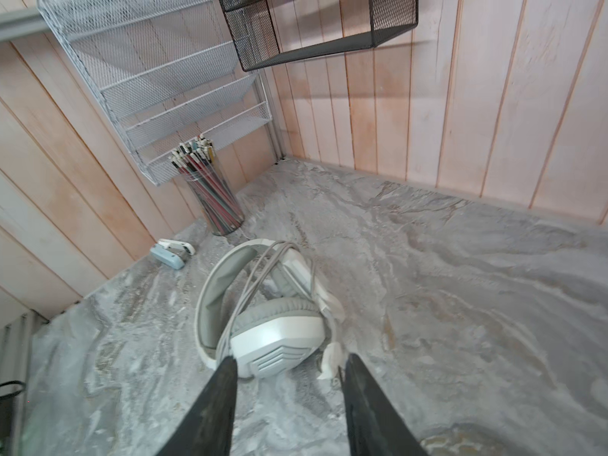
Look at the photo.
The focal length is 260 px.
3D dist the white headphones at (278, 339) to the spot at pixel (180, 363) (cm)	20.8
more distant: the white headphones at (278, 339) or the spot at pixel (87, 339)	spot at pixel (87, 339)
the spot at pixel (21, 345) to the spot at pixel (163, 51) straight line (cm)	62.7
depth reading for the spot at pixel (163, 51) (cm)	53.9
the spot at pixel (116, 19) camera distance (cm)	42.4
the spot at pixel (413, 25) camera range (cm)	36.5
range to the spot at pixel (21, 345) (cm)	45.9
